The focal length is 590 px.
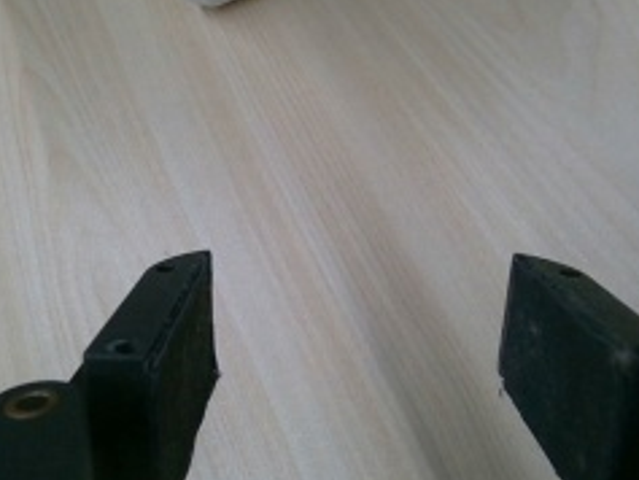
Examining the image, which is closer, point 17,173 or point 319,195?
point 319,195

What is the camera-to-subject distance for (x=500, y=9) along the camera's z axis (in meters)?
0.201

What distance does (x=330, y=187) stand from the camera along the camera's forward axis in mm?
194

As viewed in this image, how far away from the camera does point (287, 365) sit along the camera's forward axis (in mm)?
178

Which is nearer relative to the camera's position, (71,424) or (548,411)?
(71,424)

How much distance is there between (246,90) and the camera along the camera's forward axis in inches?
8.35

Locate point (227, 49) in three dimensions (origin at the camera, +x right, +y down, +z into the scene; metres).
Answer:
(-0.034, -0.071, 0.219)

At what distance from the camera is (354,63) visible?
8.12 inches

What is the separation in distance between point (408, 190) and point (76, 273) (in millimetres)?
118

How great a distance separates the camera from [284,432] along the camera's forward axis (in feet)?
0.566

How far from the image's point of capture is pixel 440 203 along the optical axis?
7.26 inches

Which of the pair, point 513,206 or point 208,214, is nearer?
point 513,206

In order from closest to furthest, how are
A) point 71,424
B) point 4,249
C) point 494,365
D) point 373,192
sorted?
1. point 71,424
2. point 494,365
3. point 373,192
4. point 4,249

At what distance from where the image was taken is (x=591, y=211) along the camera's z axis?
174 millimetres

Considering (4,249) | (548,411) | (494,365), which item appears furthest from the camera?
(4,249)

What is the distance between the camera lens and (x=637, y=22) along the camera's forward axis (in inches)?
7.47

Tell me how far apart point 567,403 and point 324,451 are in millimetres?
101

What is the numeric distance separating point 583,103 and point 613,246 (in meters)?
0.047

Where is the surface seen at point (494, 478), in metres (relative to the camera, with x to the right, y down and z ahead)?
(0.047, 0.064, 0.158)

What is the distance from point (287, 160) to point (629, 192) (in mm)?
106

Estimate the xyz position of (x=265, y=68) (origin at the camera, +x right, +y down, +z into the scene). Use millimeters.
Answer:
(-20, -62, 213)

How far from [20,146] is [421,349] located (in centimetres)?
17.1

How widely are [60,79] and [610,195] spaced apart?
0.670ft
